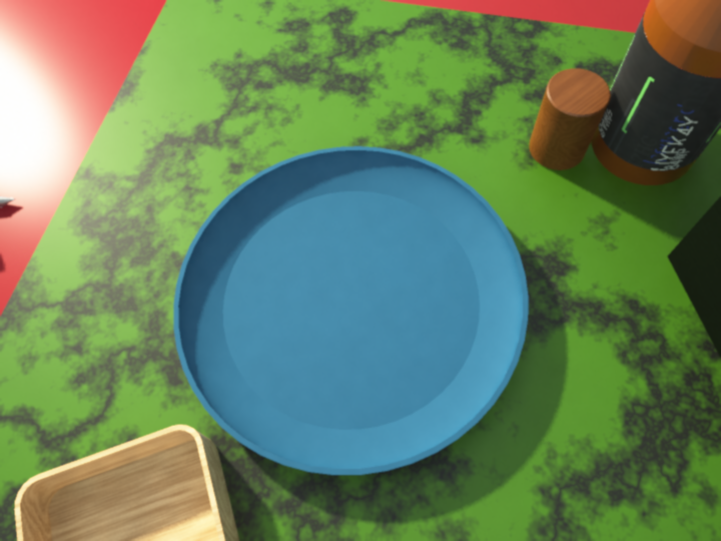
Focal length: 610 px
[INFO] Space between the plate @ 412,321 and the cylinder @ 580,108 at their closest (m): 0.050
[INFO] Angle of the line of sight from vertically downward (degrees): 26
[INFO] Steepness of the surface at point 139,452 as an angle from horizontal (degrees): 90
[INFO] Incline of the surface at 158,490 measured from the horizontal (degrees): 0
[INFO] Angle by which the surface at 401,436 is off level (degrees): 20
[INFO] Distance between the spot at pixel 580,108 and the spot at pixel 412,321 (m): 0.141
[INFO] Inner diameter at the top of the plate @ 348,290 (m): 0.178
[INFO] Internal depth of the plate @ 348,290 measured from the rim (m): 0.013
